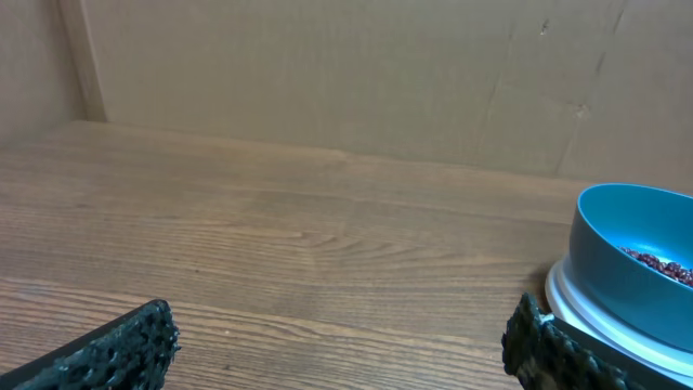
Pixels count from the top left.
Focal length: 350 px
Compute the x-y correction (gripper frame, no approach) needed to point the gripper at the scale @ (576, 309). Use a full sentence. To line the gripper up with the scale @ (576, 309) in its own frame, it should move 19.5 cm right and 14.5 cm down.
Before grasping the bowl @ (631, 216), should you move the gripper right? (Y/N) Y
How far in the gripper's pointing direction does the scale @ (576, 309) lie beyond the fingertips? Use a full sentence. Along the gripper's pointing direction, the scale lies ahead of the fingertips by 15.4 cm.
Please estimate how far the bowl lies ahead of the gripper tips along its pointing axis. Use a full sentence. The approach depth from the fingertips to the bowl is about 23.9 cm.
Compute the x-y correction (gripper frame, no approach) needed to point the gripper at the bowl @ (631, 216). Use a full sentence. The alignment correction needed for the bowl @ (631, 216) in the end effector's frame is 28.8 cm right and 10.1 cm down.
